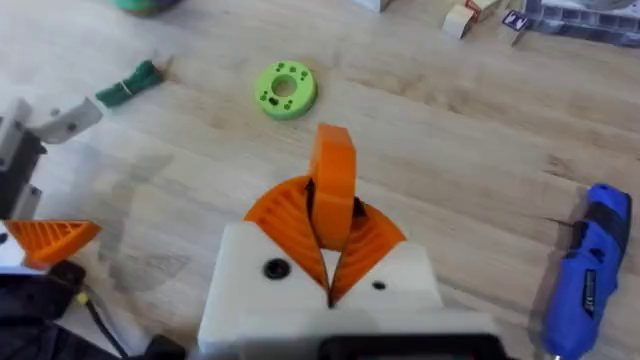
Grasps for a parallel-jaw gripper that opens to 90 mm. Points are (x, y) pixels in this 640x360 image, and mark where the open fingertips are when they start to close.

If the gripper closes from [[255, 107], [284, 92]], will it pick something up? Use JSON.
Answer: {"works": true}

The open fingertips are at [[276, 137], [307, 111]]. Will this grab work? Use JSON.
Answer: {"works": false, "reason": "finger_hits_object"}

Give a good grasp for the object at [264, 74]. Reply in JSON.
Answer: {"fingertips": [[253, 96], [284, 95]]}

